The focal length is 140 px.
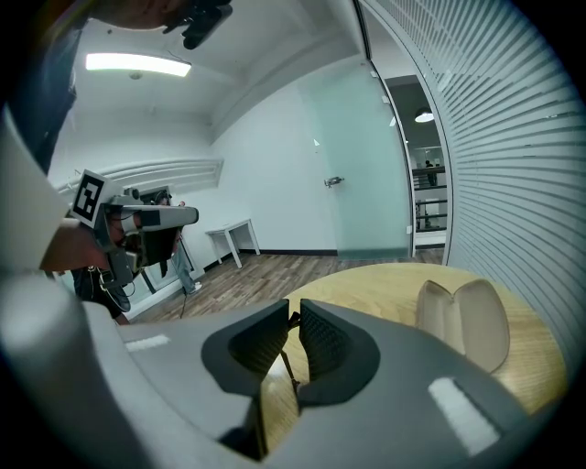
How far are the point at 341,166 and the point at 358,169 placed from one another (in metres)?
0.183

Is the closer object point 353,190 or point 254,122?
point 353,190

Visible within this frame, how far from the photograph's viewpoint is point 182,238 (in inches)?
83.06

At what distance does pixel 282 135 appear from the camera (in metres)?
1.618

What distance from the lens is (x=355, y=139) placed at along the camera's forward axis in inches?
47.83

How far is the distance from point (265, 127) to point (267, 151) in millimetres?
358

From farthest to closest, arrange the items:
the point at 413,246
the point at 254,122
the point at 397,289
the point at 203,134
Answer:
1. the point at 203,134
2. the point at 254,122
3. the point at 413,246
4. the point at 397,289

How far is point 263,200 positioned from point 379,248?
5.869 feet

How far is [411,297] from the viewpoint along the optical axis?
0.212 meters

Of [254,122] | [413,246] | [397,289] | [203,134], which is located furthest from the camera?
[203,134]

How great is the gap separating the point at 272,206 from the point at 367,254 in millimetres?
1502

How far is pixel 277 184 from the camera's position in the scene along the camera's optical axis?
75.36 inches

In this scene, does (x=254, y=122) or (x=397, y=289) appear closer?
(x=397, y=289)

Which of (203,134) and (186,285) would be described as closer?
(186,285)

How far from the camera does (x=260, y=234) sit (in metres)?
2.422

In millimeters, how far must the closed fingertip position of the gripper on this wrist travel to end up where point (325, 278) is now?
286

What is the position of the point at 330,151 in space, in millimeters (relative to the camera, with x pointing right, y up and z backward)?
(416, 904, -1391)

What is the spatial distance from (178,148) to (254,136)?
60.96 inches

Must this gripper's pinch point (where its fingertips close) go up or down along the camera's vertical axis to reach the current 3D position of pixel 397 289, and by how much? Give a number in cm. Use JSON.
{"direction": "down", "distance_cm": 7.1}

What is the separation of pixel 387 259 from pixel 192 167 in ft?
10.952

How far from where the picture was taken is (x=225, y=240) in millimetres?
2772

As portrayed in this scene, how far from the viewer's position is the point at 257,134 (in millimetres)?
1783

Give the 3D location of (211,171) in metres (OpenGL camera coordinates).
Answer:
(-1.699, 1.261, -2.496)

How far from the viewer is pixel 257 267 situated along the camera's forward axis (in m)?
2.139

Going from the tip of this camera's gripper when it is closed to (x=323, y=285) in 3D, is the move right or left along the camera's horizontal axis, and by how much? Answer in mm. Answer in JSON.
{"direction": "right", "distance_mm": 84}

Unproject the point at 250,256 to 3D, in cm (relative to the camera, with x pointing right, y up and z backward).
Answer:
(-85.1, -46.4, -262.8)

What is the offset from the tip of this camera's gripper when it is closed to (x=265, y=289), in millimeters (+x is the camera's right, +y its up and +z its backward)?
(-335, -623, -1458)
